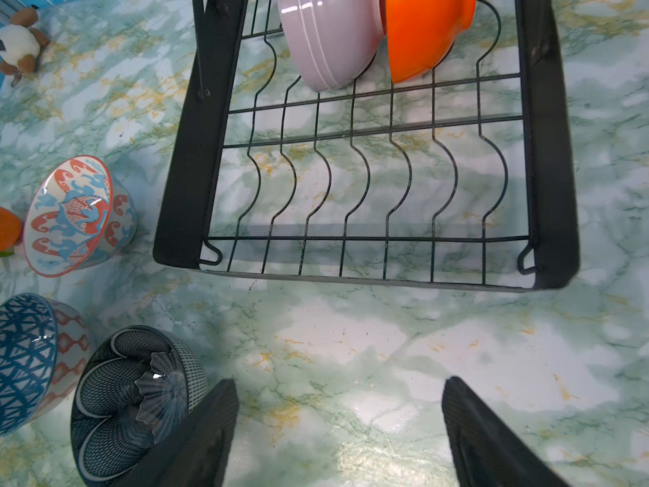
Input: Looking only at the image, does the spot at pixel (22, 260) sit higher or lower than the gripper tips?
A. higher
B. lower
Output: A
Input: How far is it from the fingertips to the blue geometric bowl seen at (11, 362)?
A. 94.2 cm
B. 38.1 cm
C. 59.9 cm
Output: B
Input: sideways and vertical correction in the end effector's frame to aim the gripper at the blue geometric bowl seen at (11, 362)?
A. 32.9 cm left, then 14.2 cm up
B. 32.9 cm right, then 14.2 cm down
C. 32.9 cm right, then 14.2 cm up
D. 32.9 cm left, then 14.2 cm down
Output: D
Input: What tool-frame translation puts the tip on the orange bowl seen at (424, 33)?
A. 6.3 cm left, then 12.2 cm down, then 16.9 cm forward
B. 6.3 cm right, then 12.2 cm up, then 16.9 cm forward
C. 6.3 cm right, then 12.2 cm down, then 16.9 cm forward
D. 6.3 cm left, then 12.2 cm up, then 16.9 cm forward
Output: B
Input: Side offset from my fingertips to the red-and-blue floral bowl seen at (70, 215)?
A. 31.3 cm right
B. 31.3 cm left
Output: B
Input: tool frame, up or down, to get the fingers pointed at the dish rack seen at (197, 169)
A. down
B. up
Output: B
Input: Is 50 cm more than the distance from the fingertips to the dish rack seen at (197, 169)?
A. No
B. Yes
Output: B
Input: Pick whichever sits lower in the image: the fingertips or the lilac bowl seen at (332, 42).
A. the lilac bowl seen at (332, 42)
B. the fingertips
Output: B
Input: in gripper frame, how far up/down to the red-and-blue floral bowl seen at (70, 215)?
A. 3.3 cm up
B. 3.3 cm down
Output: B
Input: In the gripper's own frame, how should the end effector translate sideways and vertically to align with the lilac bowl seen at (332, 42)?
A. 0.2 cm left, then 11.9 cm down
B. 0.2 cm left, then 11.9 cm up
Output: B
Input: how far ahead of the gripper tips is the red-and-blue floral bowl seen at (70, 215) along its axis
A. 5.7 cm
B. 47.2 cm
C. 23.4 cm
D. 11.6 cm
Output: C
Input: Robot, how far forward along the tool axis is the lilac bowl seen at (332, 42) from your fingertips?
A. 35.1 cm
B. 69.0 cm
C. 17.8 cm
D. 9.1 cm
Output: C
